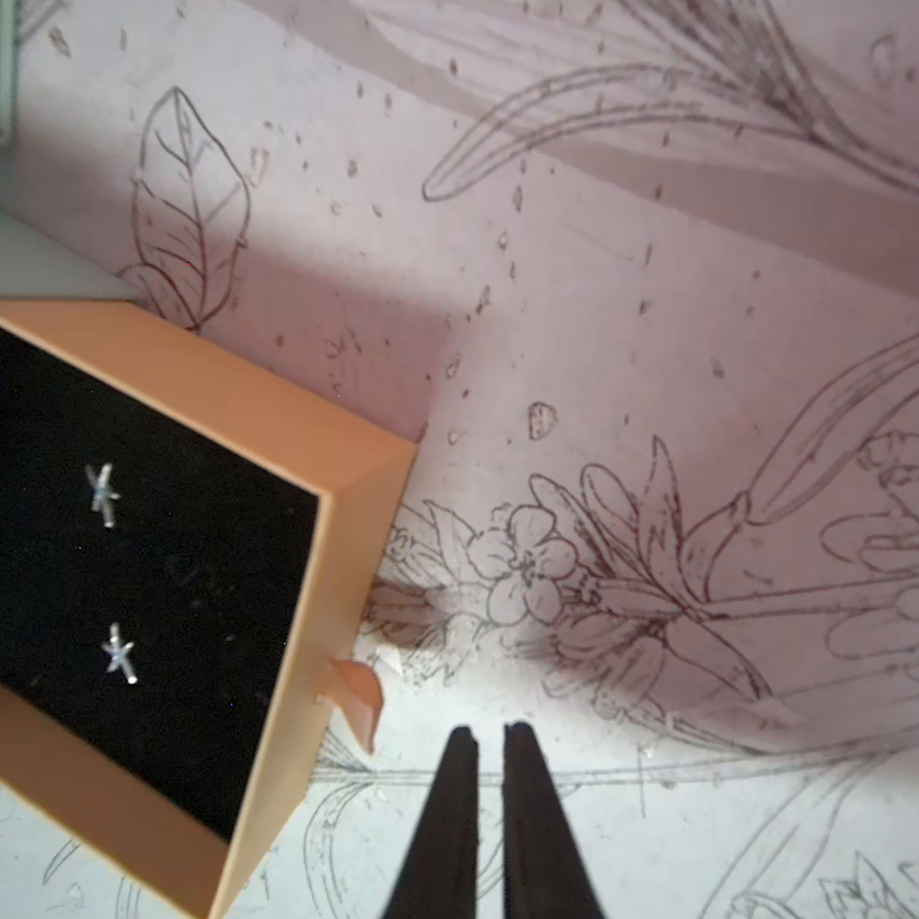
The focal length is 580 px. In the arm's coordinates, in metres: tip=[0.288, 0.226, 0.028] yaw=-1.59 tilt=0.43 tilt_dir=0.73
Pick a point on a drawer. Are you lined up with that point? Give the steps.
Drawer: pixel (319, 605)
Where the gripper would land: (521, 690)
Gap right in the picture ≈ -0.027 m
Gap up in the picture ≈ 0.024 m
Picture right, in the arm's axes = (cos(yaw), sin(yaw)) = (cos(-1.59), sin(-1.59)) = (-0.019, -1.000)
Picture up, in the arm's axes = (-sin(yaw), cos(yaw)) = (1.000, -0.019)
Move = gap right × picture right + gap up × picture up = -0.027 × (-0.019, -1.000) + 0.024 × (1.000, -0.019) = (0.025, 0.027) m
Goal = tip + move = (0.288, 0.226) + (0.025, 0.027) = (0.313, 0.253) m
Distance to move = √(0.025² + 0.027²) = 0.037 m
Lined up (within 0.02 m)? 0.037 ≥ 0.02, so no
